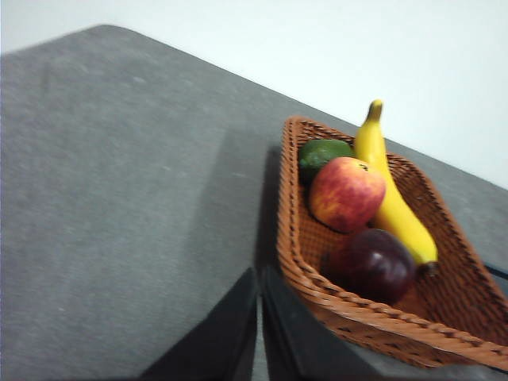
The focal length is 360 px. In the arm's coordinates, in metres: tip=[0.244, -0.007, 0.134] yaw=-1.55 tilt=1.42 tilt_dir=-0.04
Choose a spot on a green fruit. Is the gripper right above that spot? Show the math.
Green fruit: pixel (318, 151)
Going straight down, the gripper lands: below the picture
Error right in the picture ≈ 0.086 m
Error up in the picture ≈ 0.273 m
Picture right, in the arm's axes = (cos(yaw), sin(yaw)) = (cos(-1.55), sin(-1.55)) = (0.021, -1.000)
Picture up, in the arm's axes = (-sin(yaw), cos(yaw)) = (1.000, 0.021)
Move = error right × picture right + error up × picture up = 0.086 × (0.021, -1.000) + 0.273 × (1.000, 0.021) = (0.275, -0.080) m
New position = tip + move = (0.244, -0.007) + (0.275, -0.080) = (0.519, -0.087) m
Distance to move = √(0.275² + (-0.080)²) = 0.286 m
Lined up (within 0.02 m)? 0.286 ≥ 0.02, so no
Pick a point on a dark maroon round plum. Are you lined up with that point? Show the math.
Dark maroon round plum: pixel (375, 267)
Going straight down, the gripper lands: below the picture
Error right in the picture ≈ 0.107 m
Error up in the picture ≈ 0.103 m
Picture right, in the arm's axes = (cos(yaw), sin(yaw)) = (cos(-1.55), sin(-1.55)) = (0.021, -1.000)
Picture up, in the arm's axes = (-sin(yaw), cos(yaw)) = (1.000, 0.021)
Move = error right × picture right + error up × picture up = 0.107 × (0.021, -1.000) + 0.103 × (1.000, 0.021) = (0.105, -0.105) m
New position = tip + move = (0.244, -0.007) + (0.105, -0.105) = (0.349, -0.112) m
Distance to move = √(0.105² + (-0.105)²) = 0.148 m
Lined up (within 0.02 m)? 0.148 ≥ 0.02, so no
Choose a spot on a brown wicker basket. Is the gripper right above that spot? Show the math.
Brown wicker basket: pixel (456, 333)
Going straight down, the gripper lands: below the picture
Error right in the picture ≈ 0.150 m
Error up in the picture ≈ 0.060 m
Picture right, in the arm's axes = (cos(yaw), sin(yaw)) = (cos(-1.55), sin(-1.55)) = (0.021, -1.000)
Picture up, in the arm's axes = (-sin(yaw), cos(yaw)) = (1.000, 0.021)
Move = error right × picture right + error up × picture up = 0.150 × (0.021, -1.000) + 0.060 × (1.000, 0.021) = (0.063, -0.149) m
New position = tip + move = (0.244, -0.007) + (0.063, -0.149) = (0.307, -0.156) m
Distance to move = √(0.063² + (-0.149)²) = 0.162 m
Lined up (within 0.02 m)? 0.162 ≥ 0.02, so no
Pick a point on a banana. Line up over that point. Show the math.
Banana: pixel (394, 217)
Going straight down, the gripper lands: below the picture
Error right in the picture ≈ 0.167 m
Error up in the picture ≈ 0.210 m
Picture right, in the arm's axes = (cos(yaw), sin(yaw)) = (cos(-1.55), sin(-1.55)) = (0.021, -1.000)
Picture up, in the arm's axes = (-sin(yaw), cos(yaw)) = (1.000, 0.021)
Move = error right × picture right + error up × picture up = 0.167 × (0.021, -1.000) + 0.210 × (1.000, 0.021) = (0.214, -0.163) m
New position = tip + move = (0.244, -0.007) + (0.214, -0.163) = (0.458, -0.170) m
Distance to move = √(0.214² + (-0.163)²) = 0.269 m
Lined up before the move (within 0.02 m)? 0.269 ≥ 0.02, so no
